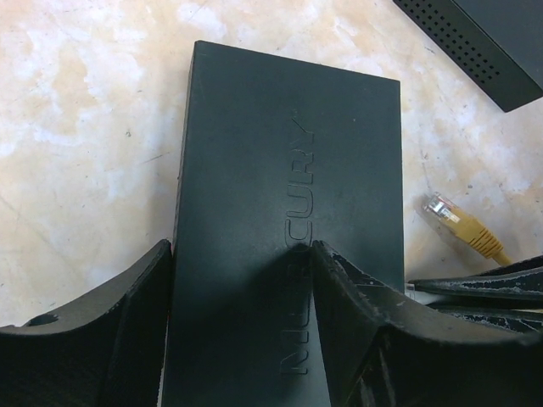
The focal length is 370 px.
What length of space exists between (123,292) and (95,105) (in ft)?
0.349

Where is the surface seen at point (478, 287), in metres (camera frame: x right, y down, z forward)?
(0.089, 0.036, 0.163)

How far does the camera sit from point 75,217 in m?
0.150

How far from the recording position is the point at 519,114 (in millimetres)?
237

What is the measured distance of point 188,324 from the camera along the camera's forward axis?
0.128 metres

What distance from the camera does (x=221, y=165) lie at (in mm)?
142

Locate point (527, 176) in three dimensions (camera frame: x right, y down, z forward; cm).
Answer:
(15.3, -1.6, 23.0)

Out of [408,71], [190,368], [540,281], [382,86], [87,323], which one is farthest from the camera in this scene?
[408,71]

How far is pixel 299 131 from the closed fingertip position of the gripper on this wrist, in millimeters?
54

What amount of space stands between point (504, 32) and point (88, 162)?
0.227 meters

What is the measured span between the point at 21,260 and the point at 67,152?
0.160 ft

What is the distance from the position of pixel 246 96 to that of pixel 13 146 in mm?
101

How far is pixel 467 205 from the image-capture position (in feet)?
0.698

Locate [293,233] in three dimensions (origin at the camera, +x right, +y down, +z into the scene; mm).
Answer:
(8, 12, 147)

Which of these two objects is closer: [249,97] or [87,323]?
[87,323]

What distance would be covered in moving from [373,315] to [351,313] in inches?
0.55

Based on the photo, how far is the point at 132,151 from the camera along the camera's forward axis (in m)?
0.162

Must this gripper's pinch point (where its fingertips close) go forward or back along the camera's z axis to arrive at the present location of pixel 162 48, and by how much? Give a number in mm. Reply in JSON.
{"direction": "forward", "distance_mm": 25}

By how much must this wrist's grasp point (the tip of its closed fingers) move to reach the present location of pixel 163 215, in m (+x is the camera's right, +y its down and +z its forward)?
(-0.038, -0.014, 0.012)

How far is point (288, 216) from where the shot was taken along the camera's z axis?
0.484 feet

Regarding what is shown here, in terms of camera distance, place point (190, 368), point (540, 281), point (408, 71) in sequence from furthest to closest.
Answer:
point (408, 71)
point (540, 281)
point (190, 368)

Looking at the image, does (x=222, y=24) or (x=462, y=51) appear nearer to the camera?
(x=222, y=24)

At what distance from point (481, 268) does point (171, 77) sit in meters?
0.193

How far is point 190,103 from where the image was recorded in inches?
5.67

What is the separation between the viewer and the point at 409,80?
0.216 meters

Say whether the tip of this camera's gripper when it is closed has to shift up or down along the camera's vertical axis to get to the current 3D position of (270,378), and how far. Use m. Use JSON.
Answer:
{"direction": "down", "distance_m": 0.045}

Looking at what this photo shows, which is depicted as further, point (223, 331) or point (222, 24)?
point (222, 24)
